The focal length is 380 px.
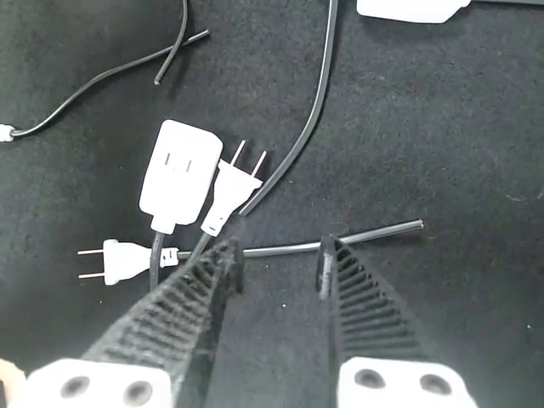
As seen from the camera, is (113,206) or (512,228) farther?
(113,206)

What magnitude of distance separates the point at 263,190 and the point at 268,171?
0.01 metres

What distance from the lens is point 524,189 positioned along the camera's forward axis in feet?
0.63

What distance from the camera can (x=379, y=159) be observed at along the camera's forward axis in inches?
7.89

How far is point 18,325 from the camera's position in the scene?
21.8 centimetres

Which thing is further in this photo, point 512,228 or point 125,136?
point 125,136

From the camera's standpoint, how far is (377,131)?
201mm

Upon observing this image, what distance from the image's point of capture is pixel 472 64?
0.648 feet

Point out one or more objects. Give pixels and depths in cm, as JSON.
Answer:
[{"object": "plug", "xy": [230, 189], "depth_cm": 19.9}, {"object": "socket", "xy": [177, 170], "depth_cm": 19.5}]

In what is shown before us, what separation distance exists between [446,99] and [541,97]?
0.05m

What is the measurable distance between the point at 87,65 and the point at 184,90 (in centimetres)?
5.9

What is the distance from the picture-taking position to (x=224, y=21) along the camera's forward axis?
0.21 m

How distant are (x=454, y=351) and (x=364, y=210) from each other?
8.2cm

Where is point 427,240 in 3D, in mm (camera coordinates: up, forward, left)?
(-21, 196, -81)

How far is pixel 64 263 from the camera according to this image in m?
0.22

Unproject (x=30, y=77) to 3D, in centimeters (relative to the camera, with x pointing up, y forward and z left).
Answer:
(6.9, 22.2, 13.6)

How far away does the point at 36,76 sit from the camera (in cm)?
22.2
